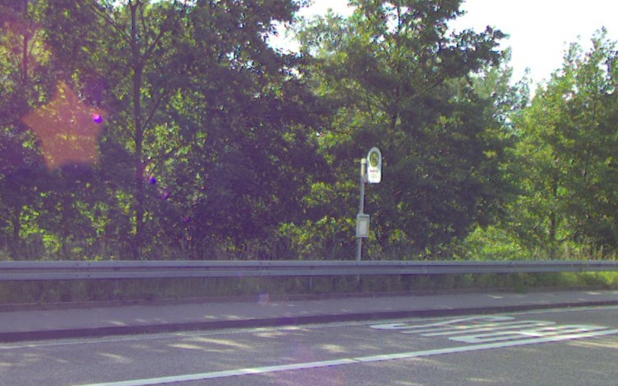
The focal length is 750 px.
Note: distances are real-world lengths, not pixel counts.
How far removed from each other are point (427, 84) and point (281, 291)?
9.98 meters

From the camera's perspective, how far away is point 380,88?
20946 mm

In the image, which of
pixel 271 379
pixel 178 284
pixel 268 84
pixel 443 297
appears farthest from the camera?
pixel 268 84

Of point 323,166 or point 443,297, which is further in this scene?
point 323,166

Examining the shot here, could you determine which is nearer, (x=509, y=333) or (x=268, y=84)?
(x=509, y=333)

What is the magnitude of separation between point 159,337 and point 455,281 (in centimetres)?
1020

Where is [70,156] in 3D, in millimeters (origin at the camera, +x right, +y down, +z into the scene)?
(-5504, -830, 16820)

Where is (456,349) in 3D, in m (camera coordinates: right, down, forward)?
(2.04, 2.12, 10.82)

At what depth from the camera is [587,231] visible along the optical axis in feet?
92.0

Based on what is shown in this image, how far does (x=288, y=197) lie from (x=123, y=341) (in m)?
10.9

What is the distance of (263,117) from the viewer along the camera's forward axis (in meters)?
22.5

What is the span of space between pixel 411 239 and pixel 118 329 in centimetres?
1236

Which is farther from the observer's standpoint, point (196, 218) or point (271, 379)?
point (196, 218)

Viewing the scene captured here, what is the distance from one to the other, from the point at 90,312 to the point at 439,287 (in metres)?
9.50

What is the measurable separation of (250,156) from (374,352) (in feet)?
33.0

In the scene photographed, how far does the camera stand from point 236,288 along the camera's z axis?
14.9m

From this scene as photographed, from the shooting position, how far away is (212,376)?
8013 millimetres

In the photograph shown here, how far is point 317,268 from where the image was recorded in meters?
16.4

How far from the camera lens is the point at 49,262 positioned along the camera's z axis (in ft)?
40.9

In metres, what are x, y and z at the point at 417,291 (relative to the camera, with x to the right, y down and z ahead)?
(2.50, 2.24, 18.00)

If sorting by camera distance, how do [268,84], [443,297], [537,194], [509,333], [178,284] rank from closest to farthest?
[509,333] → [178,284] → [443,297] → [268,84] → [537,194]

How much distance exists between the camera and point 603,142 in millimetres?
31154

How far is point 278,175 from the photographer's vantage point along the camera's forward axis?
787 inches
